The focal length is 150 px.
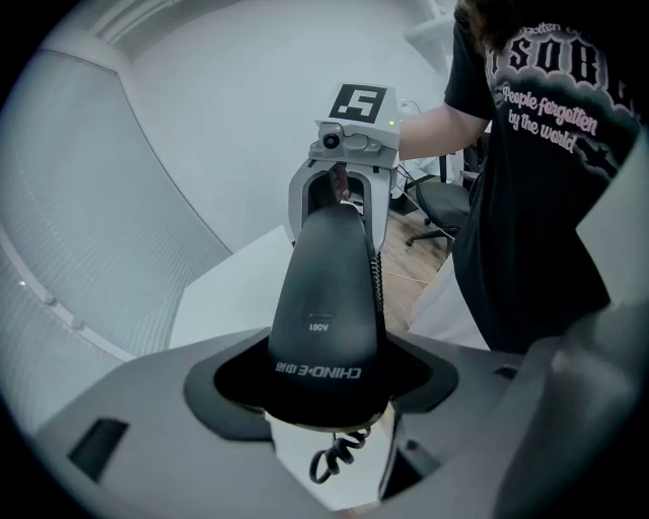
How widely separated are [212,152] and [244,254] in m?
0.946

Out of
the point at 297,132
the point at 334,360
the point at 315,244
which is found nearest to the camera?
the point at 334,360

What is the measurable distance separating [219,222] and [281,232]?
919mm

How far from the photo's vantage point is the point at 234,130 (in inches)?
32.12

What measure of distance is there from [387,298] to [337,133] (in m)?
1.073

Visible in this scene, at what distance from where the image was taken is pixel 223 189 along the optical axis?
1004mm

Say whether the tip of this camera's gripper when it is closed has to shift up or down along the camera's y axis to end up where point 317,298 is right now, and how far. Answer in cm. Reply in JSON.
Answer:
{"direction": "up", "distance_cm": 2.7}

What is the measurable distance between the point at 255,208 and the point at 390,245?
124.1 cm

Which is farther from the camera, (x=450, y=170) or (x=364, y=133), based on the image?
(x=450, y=170)

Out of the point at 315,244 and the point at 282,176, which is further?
the point at 282,176

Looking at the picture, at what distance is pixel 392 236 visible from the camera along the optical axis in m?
1.386

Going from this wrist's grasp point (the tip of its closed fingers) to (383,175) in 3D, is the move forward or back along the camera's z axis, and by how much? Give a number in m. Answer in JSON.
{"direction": "forward", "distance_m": 0.030}

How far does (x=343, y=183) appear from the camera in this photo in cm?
19.1

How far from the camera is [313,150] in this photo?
156mm

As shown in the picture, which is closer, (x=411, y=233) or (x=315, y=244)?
(x=315, y=244)

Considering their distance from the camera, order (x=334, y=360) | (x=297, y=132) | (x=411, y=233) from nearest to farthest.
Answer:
(x=334, y=360), (x=297, y=132), (x=411, y=233)

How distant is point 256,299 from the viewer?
39.0 cm

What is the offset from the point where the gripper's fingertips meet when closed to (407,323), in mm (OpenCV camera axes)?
(516, 367, 761)

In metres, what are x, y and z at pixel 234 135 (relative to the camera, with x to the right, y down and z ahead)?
(-0.659, -0.899, 0.836)

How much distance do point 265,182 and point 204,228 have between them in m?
0.620

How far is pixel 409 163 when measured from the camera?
111.0 cm

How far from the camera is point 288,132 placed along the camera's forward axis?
993 millimetres

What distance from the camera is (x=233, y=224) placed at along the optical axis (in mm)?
1186

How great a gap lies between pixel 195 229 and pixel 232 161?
576 millimetres

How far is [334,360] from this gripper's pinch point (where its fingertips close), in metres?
0.035

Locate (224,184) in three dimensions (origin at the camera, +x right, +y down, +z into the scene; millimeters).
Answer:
(-779, -571, 992)

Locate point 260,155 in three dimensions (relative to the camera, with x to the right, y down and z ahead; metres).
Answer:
(-0.505, -0.800, 1.002)
